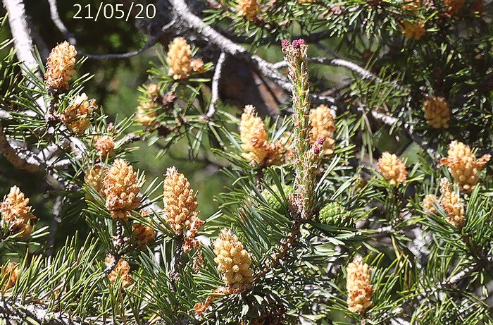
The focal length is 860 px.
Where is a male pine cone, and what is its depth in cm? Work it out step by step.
Pixel: (178, 201)
Endpoints: (173, 167), (182, 232)
Apparent size = √((182 - 173)² + (232 - 167)²) = 66 px
Actual size ≈ 3.0 cm
Distance from the camera = focal length · actual size / apparent size = 860 · 3.0 / 66 = 39.1 cm
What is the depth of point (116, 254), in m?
0.40
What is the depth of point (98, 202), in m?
0.40
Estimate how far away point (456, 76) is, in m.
0.50
